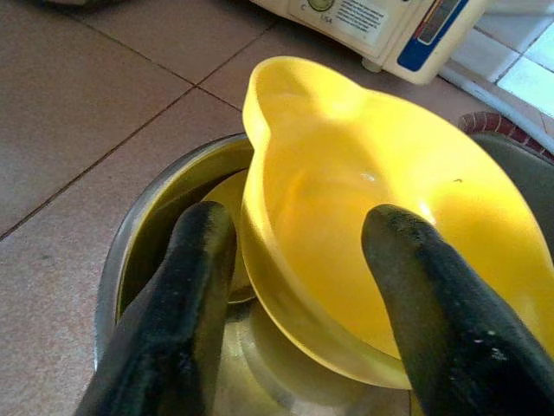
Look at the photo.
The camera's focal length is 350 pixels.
Operator: Estimate the distance from the camera to the spot at (454, 232). Give it in centimetres.
Robot: Approximately 16.7 centimetres.
Operator: does the spot at (494, 69) sit closer to the lens than the spot at (391, 139) does
Robot: No.
Operator: What's the camera depth reading for the spot at (487, 235) in centimetres?
Robot: Approximately 15.7 centimetres.
Operator: How far from the spot at (494, 69) is the spot at (487, 235) in centimetres?
Robot: Approximately 31.6 centimetres.
Operator: From where this photo was taken, how far away is the spot at (332, 133) in centimetres?
Robot: Approximately 17.1 centimetres.
Operator: If I drew a straight line from the spot at (492, 178) to the spot at (332, 133), how long would it be in centimetres?
Robot: Approximately 7.5 centimetres.
